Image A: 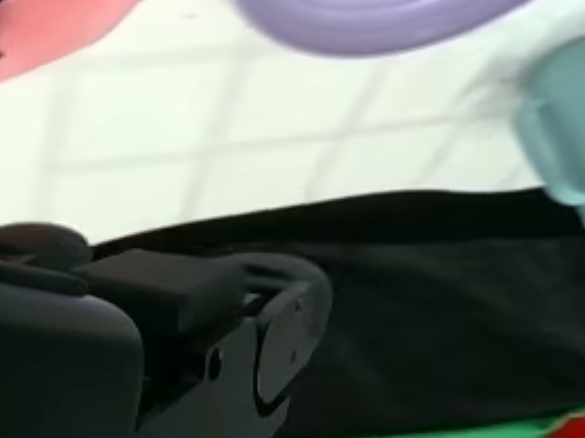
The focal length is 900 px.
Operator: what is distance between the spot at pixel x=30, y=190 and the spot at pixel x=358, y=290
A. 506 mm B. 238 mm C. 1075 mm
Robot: A. 506 mm
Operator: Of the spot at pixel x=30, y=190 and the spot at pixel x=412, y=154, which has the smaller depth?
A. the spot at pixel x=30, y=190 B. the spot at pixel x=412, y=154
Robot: A. the spot at pixel x=30, y=190
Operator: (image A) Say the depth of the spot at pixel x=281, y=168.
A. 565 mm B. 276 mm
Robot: A. 565 mm
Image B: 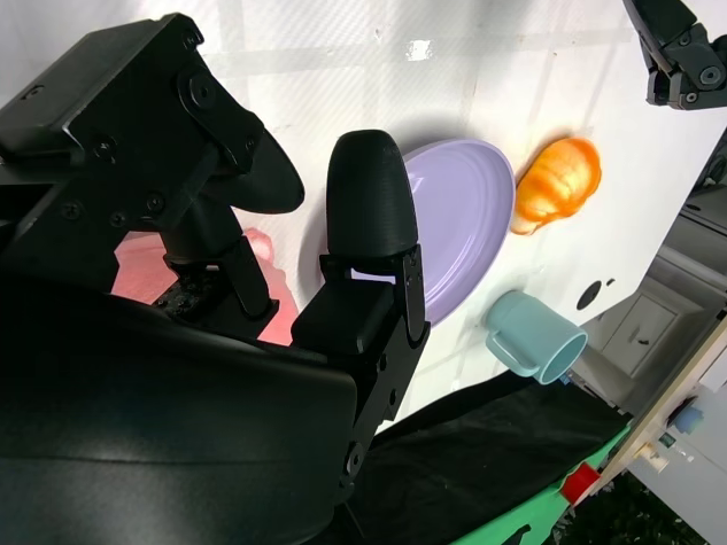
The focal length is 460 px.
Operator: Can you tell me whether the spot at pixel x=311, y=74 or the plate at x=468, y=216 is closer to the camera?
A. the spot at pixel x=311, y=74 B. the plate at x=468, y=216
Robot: A. the spot at pixel x=311, y=74
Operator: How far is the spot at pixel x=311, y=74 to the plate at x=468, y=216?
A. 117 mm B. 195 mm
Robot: B. 195 mm
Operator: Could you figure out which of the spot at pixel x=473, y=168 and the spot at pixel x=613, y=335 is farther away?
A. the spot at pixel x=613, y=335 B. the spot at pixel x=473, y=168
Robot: A. the spot at pixel x=613, y=335
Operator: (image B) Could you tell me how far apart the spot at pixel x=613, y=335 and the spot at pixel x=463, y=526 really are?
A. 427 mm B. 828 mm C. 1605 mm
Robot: C. 1605 mm
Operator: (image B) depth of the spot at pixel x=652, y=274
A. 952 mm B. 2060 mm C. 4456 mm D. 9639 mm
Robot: B. 2060 mm
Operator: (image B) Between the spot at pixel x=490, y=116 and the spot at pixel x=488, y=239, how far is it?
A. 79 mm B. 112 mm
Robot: B. 112 mm
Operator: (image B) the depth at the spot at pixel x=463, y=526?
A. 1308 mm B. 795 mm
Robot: B. 795 mm
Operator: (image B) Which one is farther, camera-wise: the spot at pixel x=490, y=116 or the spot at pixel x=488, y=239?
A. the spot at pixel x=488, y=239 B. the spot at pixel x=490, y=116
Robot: A. the spot at pixel x=488, y=239
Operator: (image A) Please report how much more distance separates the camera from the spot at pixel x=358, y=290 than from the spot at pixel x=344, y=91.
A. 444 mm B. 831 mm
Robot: A. 444 mm
